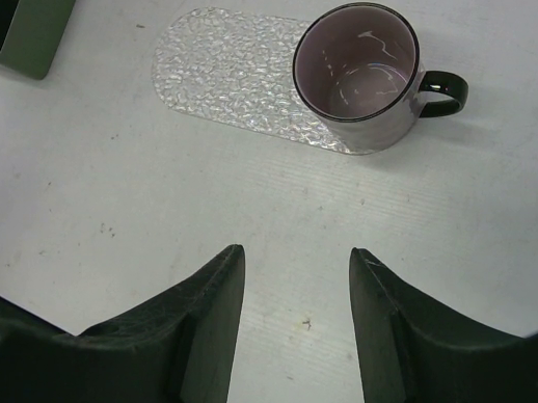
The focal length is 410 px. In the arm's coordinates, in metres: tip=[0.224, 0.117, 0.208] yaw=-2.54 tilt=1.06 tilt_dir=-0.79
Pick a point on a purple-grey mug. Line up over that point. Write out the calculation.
Purple-grey mug: pixel (359, 73)
Going straight down, the gripper lands at: (374, 264)
Offset right in the image ≈ -0.006 m
Offset up in the image ≈ 0.164 m
Image right, in the arm's axes = (cos(yaw), sin(yaw)) = (cos(-2.54), sin(-2.54)) = (-0.824, -0.566)
Image up, in the arm's axes = (-sin(yaw), cos(yaw)) = (0.566, -0.824)
Move = offset right × image right + offset up × image up = -0.006 × (-0.824, -0.566) + 0.164 × (0.566, -0.824) = (0.098, -0.132) m
Goal = tip + move = (0.224, 0.117) + (0.098, -0.132) = (0.322, -0.015) m
Length of the move = √(0.098² + (-0.132)²) = 0.164 m
Already lined up (within 0.02 m)? 0.164 ≥ 0.02, so no
